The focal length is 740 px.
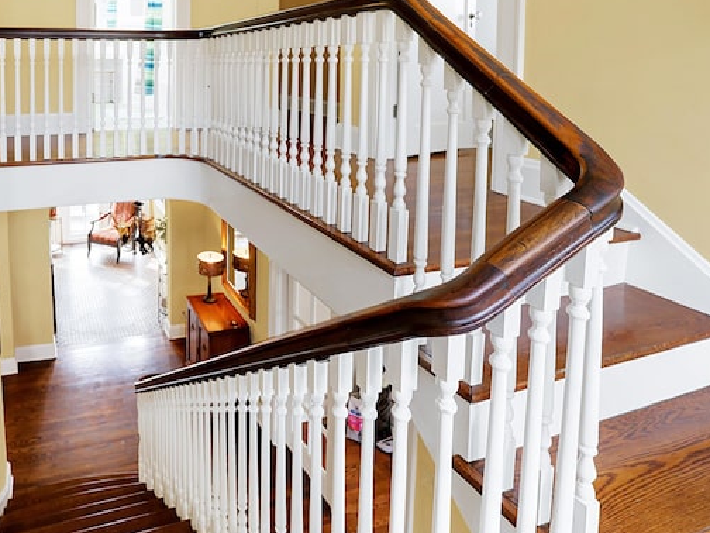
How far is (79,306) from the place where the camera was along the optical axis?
10.1 metres

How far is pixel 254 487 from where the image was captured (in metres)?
2.34

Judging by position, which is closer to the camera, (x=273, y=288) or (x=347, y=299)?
(x=347, y=299)

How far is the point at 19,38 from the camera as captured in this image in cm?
453

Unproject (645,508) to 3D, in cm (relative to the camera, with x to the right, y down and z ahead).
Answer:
(65, 54, 170)

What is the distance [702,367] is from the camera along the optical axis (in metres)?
2.35

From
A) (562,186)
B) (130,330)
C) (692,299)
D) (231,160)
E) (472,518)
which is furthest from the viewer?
(130,330)

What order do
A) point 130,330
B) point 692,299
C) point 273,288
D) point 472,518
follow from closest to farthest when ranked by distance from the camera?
point 472,518 → point 692,299 → point 273,288 → point 130,330

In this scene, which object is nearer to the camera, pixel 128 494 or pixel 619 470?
pixel 619 470

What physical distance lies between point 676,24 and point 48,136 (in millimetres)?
3732

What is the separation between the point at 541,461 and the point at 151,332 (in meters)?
8.20

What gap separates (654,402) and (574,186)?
123cm

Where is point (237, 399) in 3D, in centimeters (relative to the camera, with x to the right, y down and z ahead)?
(-41, 46, 258)

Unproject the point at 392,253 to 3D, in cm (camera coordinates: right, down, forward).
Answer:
(11, -4, 229)

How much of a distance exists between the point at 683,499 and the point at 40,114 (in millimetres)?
5709

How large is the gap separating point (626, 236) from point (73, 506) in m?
3.55

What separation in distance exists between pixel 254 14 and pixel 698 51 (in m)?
5.08

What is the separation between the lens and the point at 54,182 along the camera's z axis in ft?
15.9

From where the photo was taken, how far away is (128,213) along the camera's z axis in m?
12.5

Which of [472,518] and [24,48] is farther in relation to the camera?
[24,48]

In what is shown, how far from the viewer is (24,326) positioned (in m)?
7.81

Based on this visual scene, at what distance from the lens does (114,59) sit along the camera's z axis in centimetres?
477

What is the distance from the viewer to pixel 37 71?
243 inches
